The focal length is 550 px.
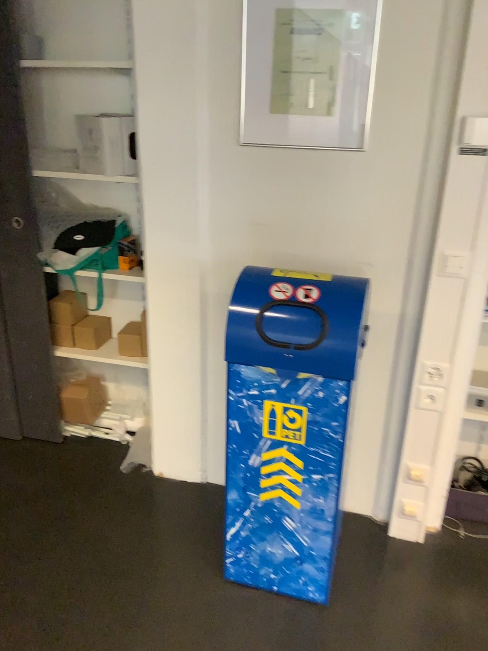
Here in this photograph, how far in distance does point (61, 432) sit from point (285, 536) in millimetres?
1363

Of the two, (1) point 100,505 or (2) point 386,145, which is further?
(1) point 100,505

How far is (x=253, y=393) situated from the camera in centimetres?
162

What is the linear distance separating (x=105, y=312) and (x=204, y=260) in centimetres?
76

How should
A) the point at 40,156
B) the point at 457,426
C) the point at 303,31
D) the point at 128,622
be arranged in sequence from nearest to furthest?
the point at 303,31
the point at 128,622
the point at 457,426
the point at 40,156

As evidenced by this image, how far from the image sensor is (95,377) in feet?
9.01

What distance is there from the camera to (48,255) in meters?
2.33

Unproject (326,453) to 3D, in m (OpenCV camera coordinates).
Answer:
(0.24, 0.38, 1.64)

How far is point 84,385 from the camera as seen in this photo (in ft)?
8.82

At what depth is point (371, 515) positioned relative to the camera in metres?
2.22

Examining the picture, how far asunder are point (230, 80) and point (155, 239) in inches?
23.8

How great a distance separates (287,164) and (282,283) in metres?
0.49

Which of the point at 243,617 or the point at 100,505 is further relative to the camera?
the point at 100,505

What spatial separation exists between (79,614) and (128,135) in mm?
1732

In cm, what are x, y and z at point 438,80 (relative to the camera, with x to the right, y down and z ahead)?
(57, -72, 162)

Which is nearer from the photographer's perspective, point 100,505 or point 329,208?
point 329,208

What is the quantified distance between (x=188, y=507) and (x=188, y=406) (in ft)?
1.36

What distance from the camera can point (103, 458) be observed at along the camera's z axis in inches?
100

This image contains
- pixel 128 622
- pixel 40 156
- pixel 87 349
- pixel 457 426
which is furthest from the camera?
pixel 87 349

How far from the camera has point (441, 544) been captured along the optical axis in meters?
2.12

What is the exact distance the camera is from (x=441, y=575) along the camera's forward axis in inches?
78.2

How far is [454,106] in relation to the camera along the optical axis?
1.58 meters

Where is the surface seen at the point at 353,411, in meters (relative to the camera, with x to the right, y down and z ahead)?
(0.41, 0.32, 2.10)
